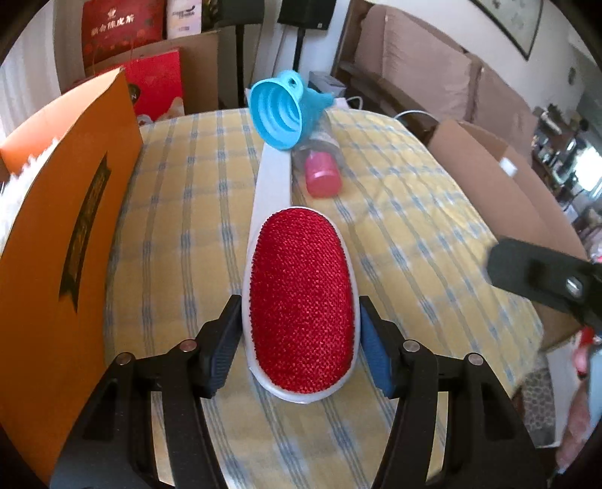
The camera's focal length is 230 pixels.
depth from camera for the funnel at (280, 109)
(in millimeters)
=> 159 mm.
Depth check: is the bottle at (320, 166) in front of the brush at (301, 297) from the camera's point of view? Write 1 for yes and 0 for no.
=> 0
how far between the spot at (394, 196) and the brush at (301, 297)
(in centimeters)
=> 14.7 cm.
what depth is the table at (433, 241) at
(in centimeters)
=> 17.6 cm.
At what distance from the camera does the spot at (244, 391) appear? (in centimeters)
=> 9.8 cm.
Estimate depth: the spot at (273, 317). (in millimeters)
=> 96 mm.
